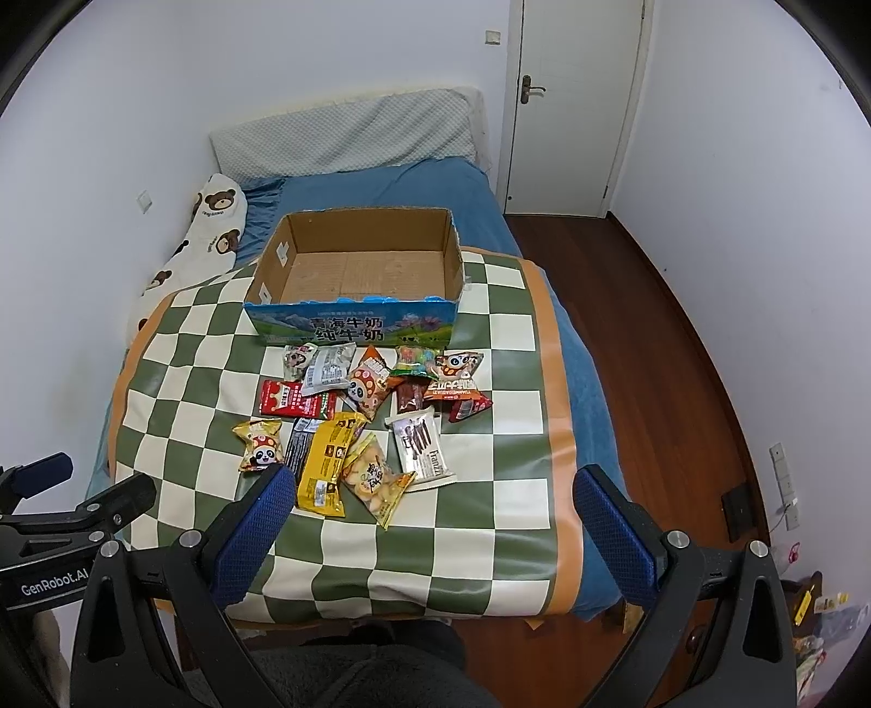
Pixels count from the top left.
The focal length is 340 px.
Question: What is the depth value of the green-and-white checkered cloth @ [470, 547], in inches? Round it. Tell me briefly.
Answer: 15 inches.

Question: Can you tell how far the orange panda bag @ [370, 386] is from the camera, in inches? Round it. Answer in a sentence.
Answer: I'd say 19 inches.

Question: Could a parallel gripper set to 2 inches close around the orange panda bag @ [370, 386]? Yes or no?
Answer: No

